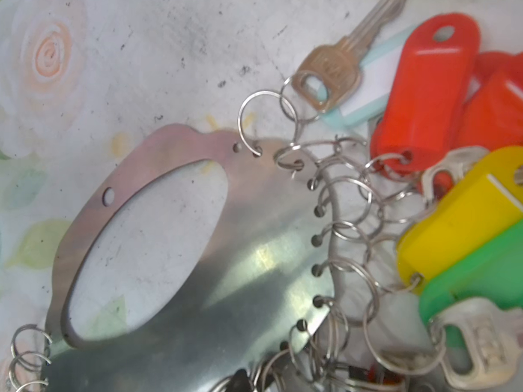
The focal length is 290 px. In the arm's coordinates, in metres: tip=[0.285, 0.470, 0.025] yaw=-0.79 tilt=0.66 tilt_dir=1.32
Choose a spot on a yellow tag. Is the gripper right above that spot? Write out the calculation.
Yellow tag: at (486, 201)
Going straight down, the gripper lands at: (303, 372)
Offset right in the picture: about 0.057 m
Offset up in the picture: about 0.053 m
Picture right, in the arm's axes = (cos(yaw), sin(yaw)) = (cos(-0.79), sin(-0.79)) = (0.704, -0.710)
Picture up, in the arm's axes = (-sin(yaw), cos(yaw)) = (0.710, 0.704)
Move = offset right * picture right + offset up * picture up = 0.057 * (0.704, -0.710) + 0.053 * (0.710, 0.704) = (0.078, -0.003) m
New position = tip + move = (0.285, 0.470) + (0.078, -0.003) = (0.363, 0.467) m
Distance to move = sqrt(0.078^2 + (-0.003)^2) = 0.078 m
Lined up (within 0.02 m)? 0.078 >= 0.02, so no
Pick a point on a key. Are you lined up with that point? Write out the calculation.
Key: at (332, 62)
Going straight down, the gripper lands at: (303, 372)
Offset right in the picture: about 0.012 m
Offset up in the picture: about 0.106 m
Picture right, in the arm's axes = (cos(yaw), sin(yaw)) = (cos(-0.79), sin(-0.79)) = (0.704, -0.710)
Picture up, in the arm's axes = (-sin(yaw), cos(yaw)) = (0.710, 0.704)
Move = offset right * picture right + offset up * picture up = 0.012 * (0.704, -0.710) + 0.106 * (0.710, 0.704) = (0.084, 0.066) m
New position = tip + move = (0.285, 0.470) + (0.084, 0.066) = (0.369, 0.536) m
Distance to move = sqrt(0.084^2 + 0.066^2) = 0.107 m
Lined up (within 0.02 m)? 0.107 >= 0.02, so no
